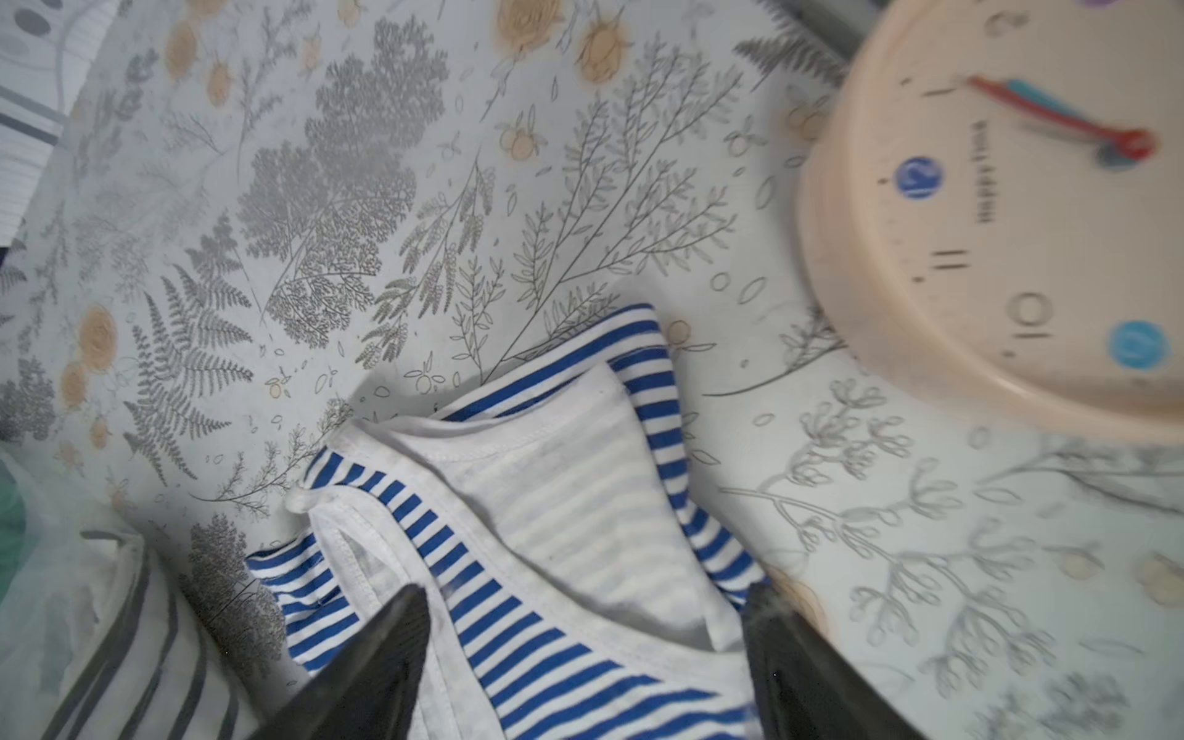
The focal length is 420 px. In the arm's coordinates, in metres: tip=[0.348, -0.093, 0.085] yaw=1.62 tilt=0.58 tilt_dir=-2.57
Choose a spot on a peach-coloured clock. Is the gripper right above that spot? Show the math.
Peach-coloured clock: pixel (999, 224)
Going straight down, the gripper lands at: (637, 528)
Offset right in the image ≈ 0.093 m
Offset up in the image ≈ 0.085 m
Image right, in the arm's axes = (cos(yaw), sin(yaw)) = (cos(1.62), sin(1.62)) = (-0.049, 0.999)
Image up, in the arm's axes = (-sin(yaw), cos(yaw)) = (-0.999, -0.049)
Move = offset right * image right + offset up * image up = 0.093 * (-0.049, 0.999) + 0.085 * (-0.999, -0.049) = (-0.089, 0.089) m
Target = tip + move = (0.348, -0.093) + (-0.089, 0.089) = (0.259, -0.004) m
Distance to move = sqrt((-0.089)^2 + 0.089^2) = 0.126 m
Lined up (within 0.02 m)? 0.126 >= 0.02, so no
